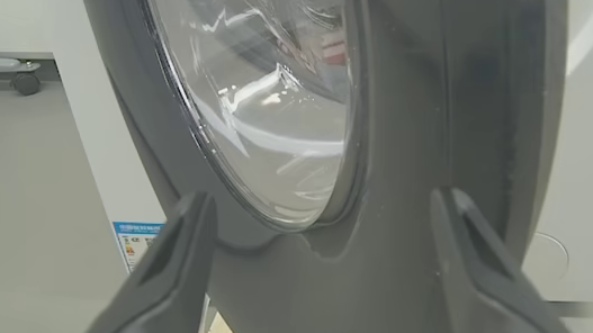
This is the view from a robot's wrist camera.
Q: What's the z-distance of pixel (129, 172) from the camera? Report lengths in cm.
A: roughly 58.9 cm
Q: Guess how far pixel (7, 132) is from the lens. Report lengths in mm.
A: roughly 1117 mm
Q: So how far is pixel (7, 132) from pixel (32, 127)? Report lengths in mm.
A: roughly 47 mm
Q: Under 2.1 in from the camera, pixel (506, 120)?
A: no
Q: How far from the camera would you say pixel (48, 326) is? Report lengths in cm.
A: roughly 70.1 cm
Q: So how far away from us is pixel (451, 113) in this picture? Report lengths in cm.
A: roughly 10.9 cm
